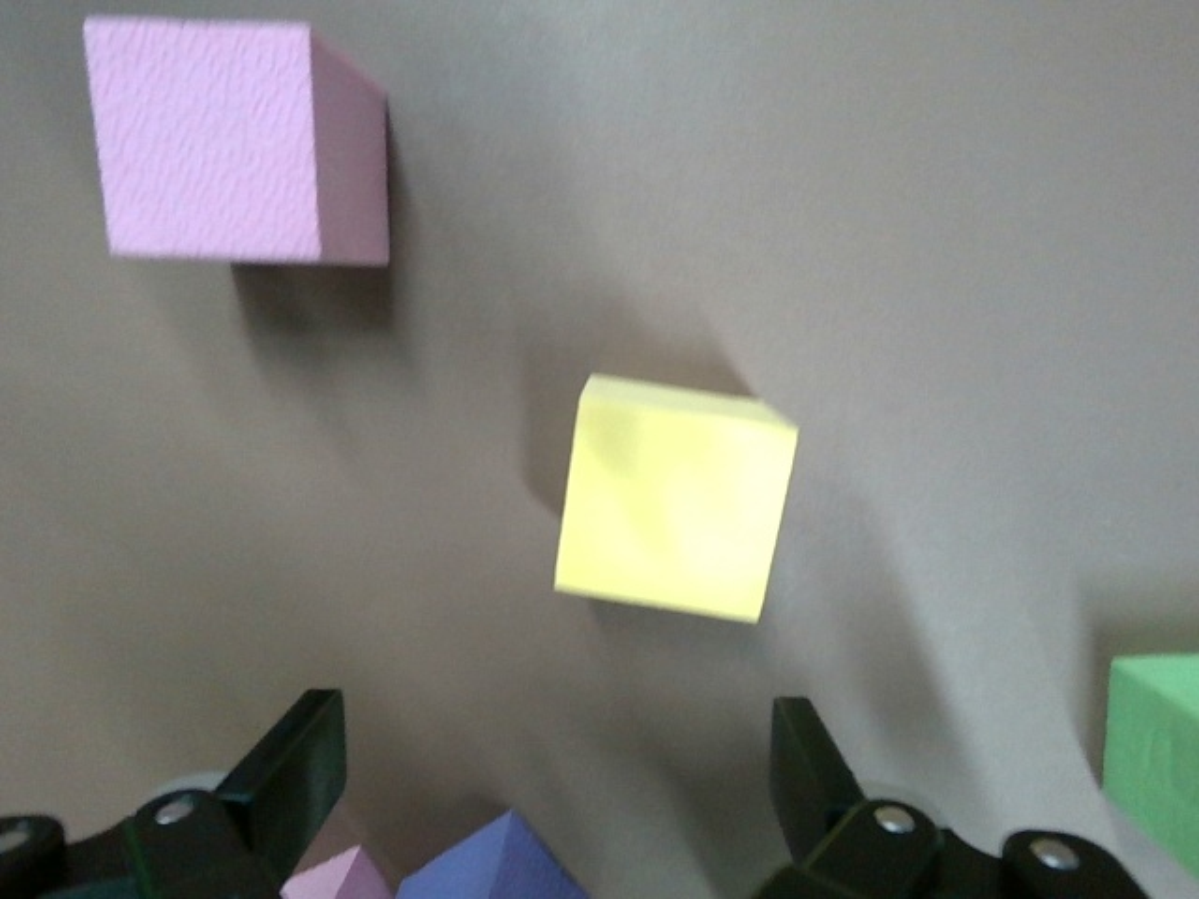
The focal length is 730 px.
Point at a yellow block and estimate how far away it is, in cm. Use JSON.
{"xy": [680, 472], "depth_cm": 21.2}
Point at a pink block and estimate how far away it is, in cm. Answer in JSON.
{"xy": [244, 135], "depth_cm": 19.4}
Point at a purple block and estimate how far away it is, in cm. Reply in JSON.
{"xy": [501, 862], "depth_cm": 27.6}
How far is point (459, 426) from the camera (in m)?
0.27
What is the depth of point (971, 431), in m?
0.27
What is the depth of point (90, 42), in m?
0.19
